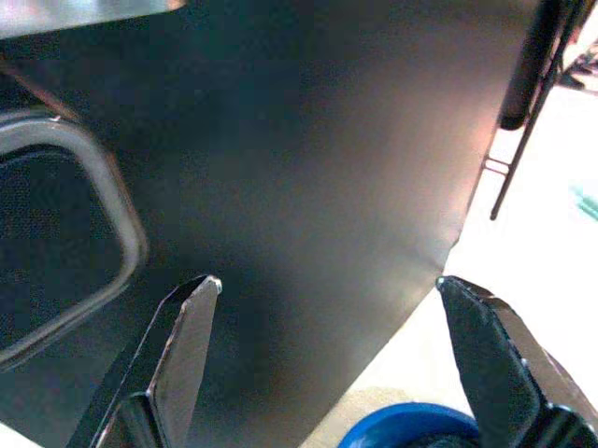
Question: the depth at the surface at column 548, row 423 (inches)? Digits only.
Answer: 2.6

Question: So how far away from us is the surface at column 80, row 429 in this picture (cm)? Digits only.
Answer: 6.2

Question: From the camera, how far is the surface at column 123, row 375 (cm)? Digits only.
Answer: 7.0

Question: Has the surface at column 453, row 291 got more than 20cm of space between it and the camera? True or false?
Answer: false

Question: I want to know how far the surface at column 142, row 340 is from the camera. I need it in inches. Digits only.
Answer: 3.1

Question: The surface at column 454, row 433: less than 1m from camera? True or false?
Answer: true

